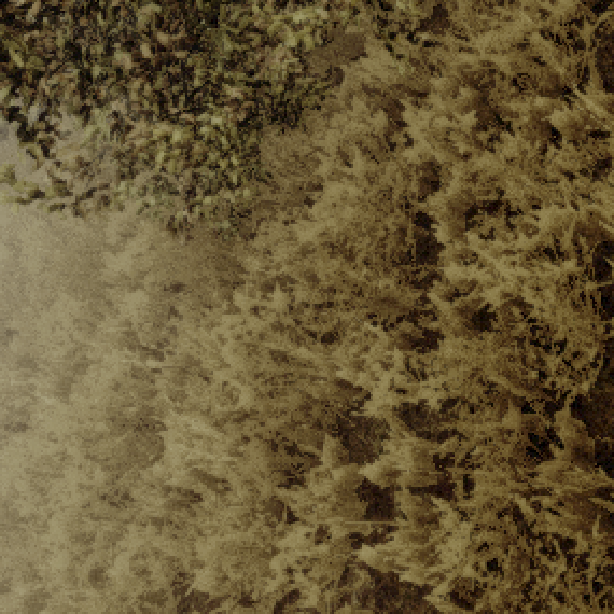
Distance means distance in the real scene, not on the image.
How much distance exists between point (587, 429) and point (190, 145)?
2269mm

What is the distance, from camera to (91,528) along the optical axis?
16.7 ft

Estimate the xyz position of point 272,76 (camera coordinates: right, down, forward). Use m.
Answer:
(-0.18, -1.21, 3.47)

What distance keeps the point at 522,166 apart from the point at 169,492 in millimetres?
3142

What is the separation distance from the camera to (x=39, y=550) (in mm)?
5481

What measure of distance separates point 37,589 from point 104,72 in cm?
419

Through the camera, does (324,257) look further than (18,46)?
Yes

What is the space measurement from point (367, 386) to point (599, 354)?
128 cm

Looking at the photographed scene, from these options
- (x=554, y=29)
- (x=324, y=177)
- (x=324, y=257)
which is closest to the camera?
(x=554, y=29)

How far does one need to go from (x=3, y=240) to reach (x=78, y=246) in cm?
239

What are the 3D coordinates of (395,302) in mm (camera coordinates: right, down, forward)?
(515, -50, 3943)

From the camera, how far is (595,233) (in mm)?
3156

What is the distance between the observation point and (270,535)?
3983mm

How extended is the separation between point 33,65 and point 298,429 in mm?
2336

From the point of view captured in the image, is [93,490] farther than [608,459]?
Yes

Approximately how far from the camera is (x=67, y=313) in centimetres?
612

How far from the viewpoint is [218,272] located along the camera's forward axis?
5156mm

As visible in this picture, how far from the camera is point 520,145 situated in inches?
139

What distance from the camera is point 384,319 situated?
415 cm

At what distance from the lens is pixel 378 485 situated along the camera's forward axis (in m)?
3.84

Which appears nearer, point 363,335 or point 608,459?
point 608,459

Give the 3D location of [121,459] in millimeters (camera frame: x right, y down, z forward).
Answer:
(-1219, 969, 5140)

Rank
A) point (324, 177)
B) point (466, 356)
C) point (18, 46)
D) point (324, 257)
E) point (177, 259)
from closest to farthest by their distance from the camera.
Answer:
1. point (18, 46)
2. point (466, 356)
3. point (324, 257)
4. point (324, 177)
5. point (177, 259)
